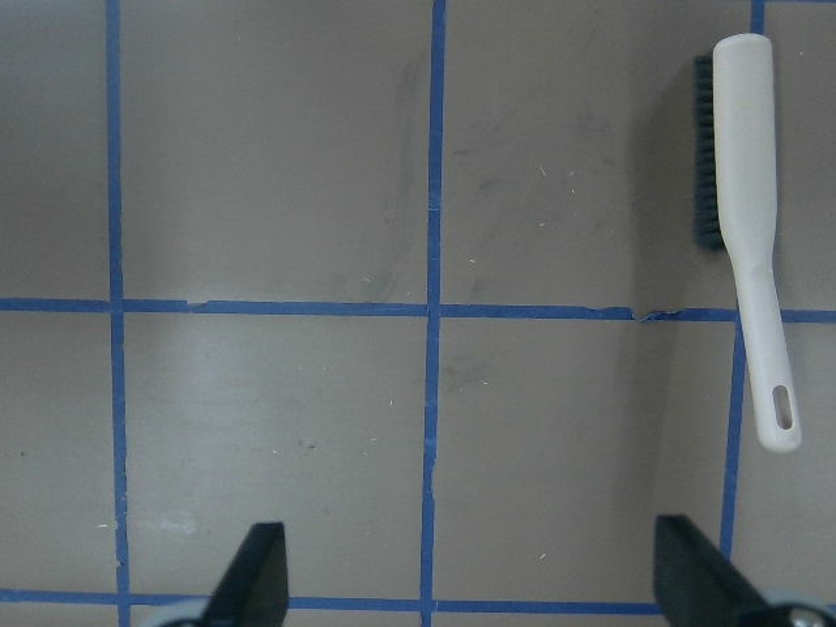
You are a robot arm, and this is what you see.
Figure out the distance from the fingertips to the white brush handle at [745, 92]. 377 mm
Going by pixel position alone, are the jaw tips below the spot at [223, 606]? no
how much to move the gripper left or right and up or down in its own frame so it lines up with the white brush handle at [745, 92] 201 mm to the right / 180 mm up
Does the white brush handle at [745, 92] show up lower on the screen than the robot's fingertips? no
